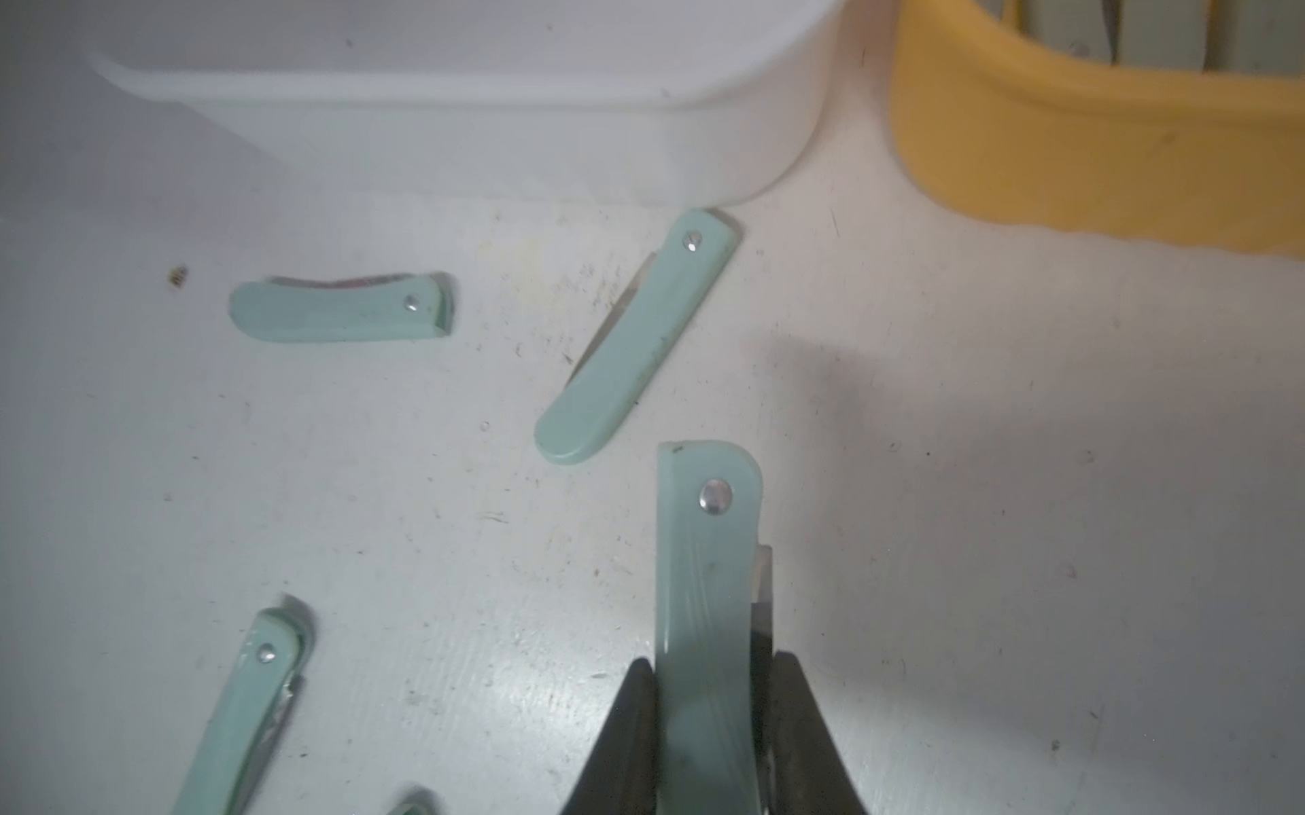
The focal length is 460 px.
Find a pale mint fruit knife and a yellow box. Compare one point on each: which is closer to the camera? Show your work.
Pale mint fruit knife: at (659, 301), depth: about 16.3 cm
Yellow box: at (1030, 134), depth: about 10.9 cm
Depths: 10.9 < 16.3
Closer to the camera: yellow box
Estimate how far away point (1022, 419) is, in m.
0.14
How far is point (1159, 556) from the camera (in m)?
0.13
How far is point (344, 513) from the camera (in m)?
0.18
